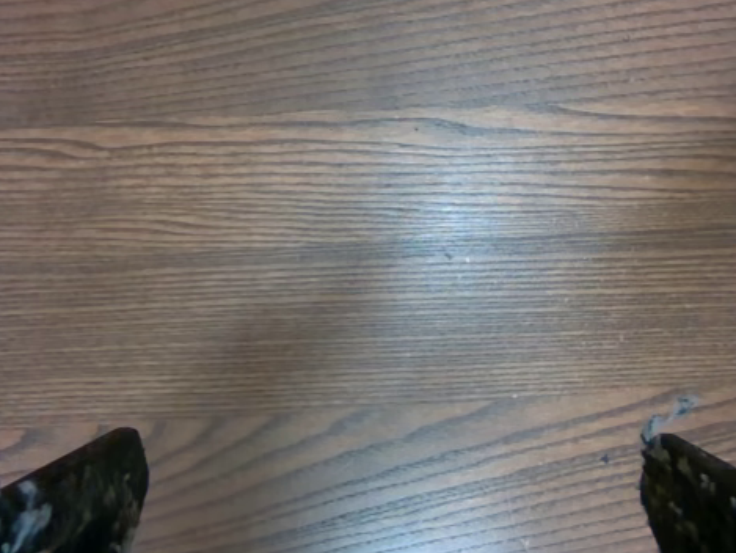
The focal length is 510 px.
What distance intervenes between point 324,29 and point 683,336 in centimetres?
26.6

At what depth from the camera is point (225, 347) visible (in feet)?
0.929

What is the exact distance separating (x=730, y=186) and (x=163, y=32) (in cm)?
32.9

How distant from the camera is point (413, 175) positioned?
0.922 feet

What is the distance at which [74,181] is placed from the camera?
284 mm

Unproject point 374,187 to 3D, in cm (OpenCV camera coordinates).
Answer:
(0.4, -4.9, 28.2)

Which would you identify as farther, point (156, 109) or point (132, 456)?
point (156, 109)

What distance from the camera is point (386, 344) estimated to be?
0.924 ft

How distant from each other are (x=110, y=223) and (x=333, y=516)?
0.659 ft

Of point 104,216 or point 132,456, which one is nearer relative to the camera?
point 132,456

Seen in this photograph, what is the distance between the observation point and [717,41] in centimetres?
27.8

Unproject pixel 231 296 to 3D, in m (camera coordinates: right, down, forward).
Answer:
(-0.074, 0.011, 0.283)

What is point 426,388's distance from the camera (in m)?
0.281

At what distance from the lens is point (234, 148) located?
0.283 meters

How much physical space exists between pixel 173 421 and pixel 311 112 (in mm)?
185

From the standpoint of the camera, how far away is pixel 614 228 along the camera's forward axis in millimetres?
279

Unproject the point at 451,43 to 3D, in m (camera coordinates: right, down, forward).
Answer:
(0.047, -0.130, 0.281)

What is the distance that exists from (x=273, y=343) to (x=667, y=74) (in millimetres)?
269

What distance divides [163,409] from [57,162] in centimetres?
14.6

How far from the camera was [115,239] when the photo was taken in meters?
0.284
